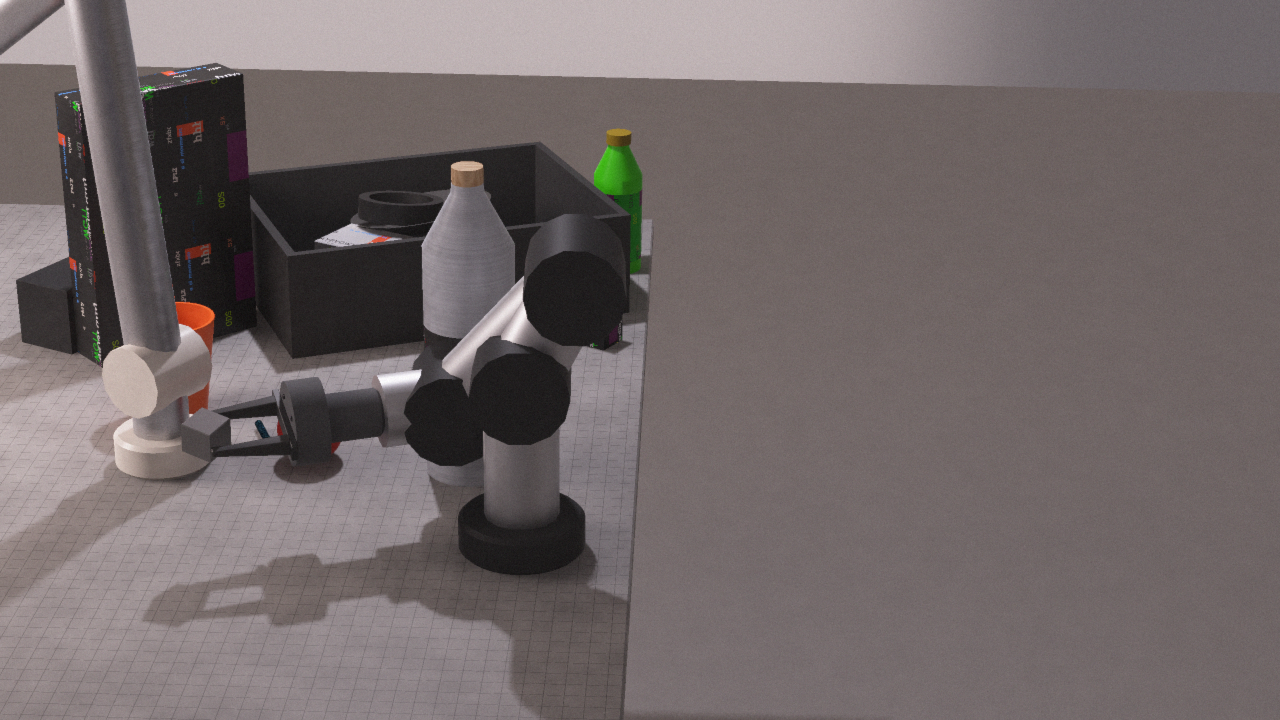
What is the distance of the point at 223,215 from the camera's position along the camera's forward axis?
242.1cm

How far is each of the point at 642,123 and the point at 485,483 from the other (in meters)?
4.596

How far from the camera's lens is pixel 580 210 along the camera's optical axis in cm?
263.1

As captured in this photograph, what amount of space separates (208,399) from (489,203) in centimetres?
44.3

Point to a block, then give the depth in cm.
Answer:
(205,433), 194.0 cm

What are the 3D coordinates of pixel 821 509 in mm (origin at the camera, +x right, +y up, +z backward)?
(345, -285, -4177)

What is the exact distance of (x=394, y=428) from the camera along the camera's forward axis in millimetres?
1987

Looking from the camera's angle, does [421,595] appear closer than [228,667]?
No

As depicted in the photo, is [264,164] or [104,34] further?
[264,164]

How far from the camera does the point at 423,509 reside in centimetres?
208.0

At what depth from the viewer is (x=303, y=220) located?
266.8cm

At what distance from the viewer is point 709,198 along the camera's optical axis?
587.0cm

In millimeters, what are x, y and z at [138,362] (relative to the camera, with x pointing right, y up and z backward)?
(-476, -2, -2083)

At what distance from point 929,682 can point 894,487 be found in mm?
725

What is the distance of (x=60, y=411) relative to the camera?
2273 millimetres

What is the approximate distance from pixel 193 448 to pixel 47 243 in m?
0.883

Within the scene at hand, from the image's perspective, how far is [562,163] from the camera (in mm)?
2682

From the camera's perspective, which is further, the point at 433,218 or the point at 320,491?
the point at 433,218
